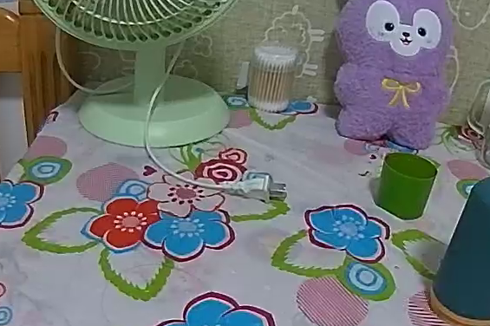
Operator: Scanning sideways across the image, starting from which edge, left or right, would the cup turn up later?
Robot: left
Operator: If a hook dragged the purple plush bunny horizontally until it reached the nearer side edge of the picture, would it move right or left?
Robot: right
